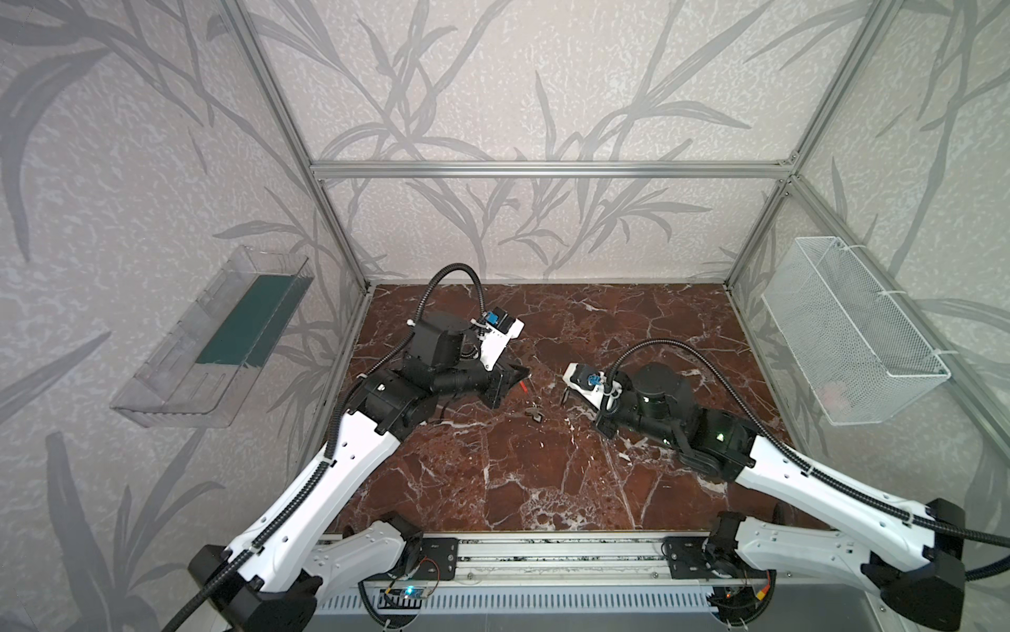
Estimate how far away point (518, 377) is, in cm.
67.3
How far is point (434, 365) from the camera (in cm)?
50.4
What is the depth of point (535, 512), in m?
0.81
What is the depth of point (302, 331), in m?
0.97
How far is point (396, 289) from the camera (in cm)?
123.1
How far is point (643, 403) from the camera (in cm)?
52.2
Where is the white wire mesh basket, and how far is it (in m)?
(859, 368), 0.782 m
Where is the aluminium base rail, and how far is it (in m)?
(623, 559), 0.760 m
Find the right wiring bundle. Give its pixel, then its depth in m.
(734, 605), 0.736 m
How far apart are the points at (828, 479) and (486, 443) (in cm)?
64.9
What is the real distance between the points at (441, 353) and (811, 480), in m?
0.47
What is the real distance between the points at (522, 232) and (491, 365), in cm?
64.6
